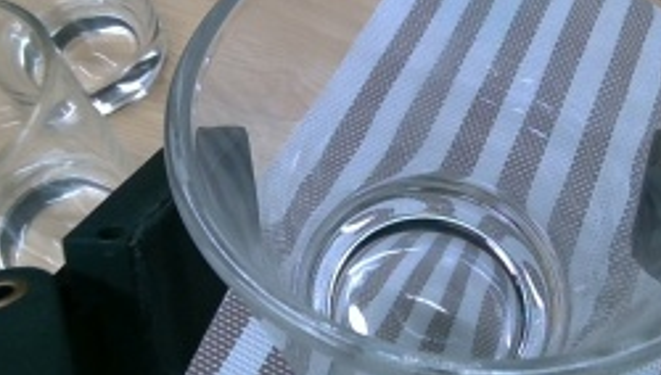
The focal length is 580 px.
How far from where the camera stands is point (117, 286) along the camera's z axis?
0.221 ft

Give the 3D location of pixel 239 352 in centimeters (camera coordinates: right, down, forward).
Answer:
(-2.8, 5.2, 19.3)

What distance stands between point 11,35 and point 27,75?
0.02 metres

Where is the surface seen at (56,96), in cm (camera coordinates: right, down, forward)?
(-6.6, -2.3, 14.6)

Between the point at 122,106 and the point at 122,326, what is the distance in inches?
7.71

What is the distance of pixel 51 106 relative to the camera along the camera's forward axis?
0.473 ft

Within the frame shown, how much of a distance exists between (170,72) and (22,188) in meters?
0.12

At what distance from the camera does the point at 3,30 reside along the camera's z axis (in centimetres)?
17.2

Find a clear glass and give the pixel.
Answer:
(461, 212)

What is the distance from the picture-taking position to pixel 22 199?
14.7 cm

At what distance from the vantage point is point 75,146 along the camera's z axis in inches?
6.18

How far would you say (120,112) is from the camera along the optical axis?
0.25 meters

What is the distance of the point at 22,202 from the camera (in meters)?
0.15

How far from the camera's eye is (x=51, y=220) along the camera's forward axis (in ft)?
0.52
